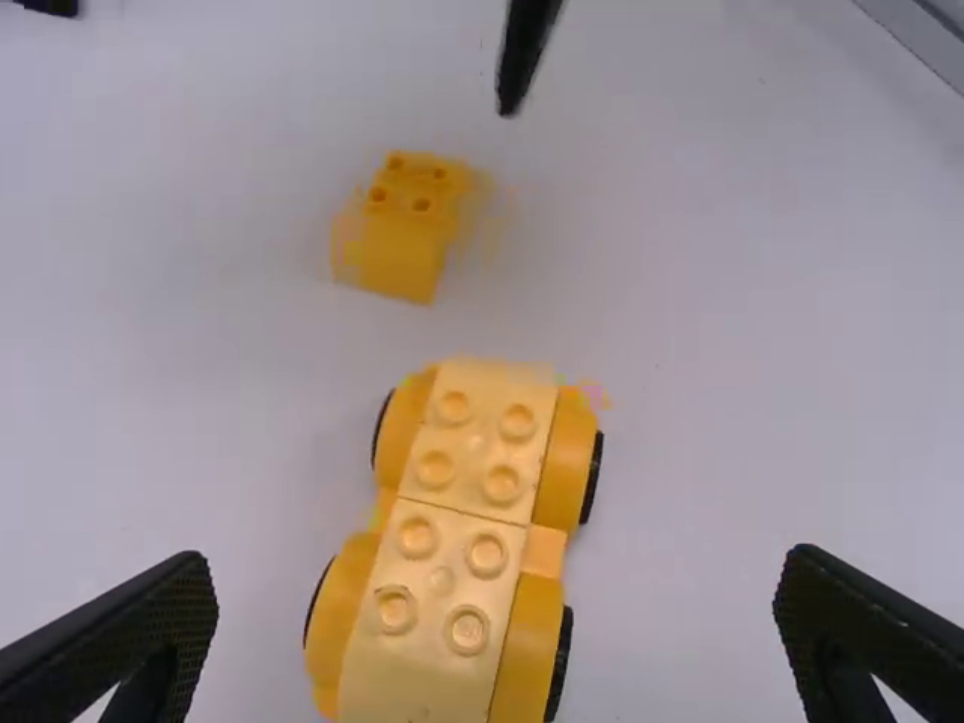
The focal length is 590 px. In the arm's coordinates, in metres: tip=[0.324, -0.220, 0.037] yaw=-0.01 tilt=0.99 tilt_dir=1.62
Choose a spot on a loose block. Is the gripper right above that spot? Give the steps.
Loose block: pixel (399, 228)
Where the gripper would land: (511, 611)
Error right in the image ≈ -0.036 m
Error up in the image ≈ 0.124 m
Image right, in the arm's axes = (cos(yaw), sin(yaw)) = (cos(-0.01), sin(-0.01)) = (1.000, -0.010)
Image up, in the arm's axes = (-sin(yaw), cos(yaw)) = (0.010, 1.000)
Move = error right × image right + error up × image up = -0.036 × (1.000, -0.010) + 0.124 × (0.010, 1.000) = (-0.035, 0.124) m
New position = tip + move = (0.324, -0.220) + (-0.035, 0.124) = (0.289, -0.096) m
Length of the move = √((-0.035)² + 0.124²) = 0.129 m
Lined up (within 0.02 m)? 0.129 ≥ 0.02, so no
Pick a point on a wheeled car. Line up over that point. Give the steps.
Wheeled car: pixel (451, 518)
Where the gripper would land: (511, 611)
Error right in the image ≈ -0.013 m
Error up in the image ≈ 0.020 m
Image right, in the arm's axes = (cos(yaw), sin(yaw)) = (cos(-0.01), sin(-0.01)) = (1.000, -0.010)
Image up, in the arm's axes = (-sin(yaw), cos(yaw)) = (0.010, 1.000)
Move = error right × image right + error up × image up = -0.013 × (1.000, -0.010) + 0.020 × (0.010, 1.000) = (-0.013, 0.020) m
New position = tip + move = (0.324, -0.220) + (-0.013, 0.020) = (0.311, -0.200) m
Length of the move = √((-0.013)² + 0.020²) = 0.024 m
Already lined up (within 0.02 m)? 0.024 ≥ 0.02, so no
